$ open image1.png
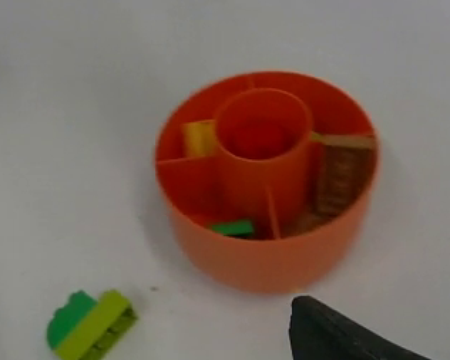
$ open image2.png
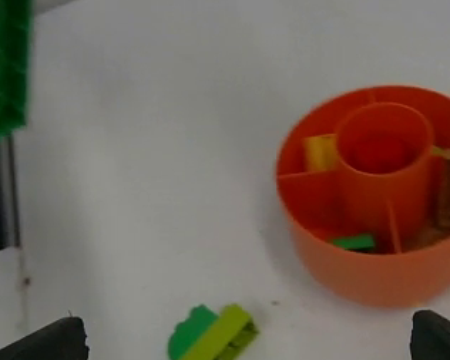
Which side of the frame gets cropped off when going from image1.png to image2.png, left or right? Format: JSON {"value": "right"}
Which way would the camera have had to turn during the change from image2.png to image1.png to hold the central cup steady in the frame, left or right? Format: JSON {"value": "left"}
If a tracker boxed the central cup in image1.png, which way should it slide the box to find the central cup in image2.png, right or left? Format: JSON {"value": "right"}
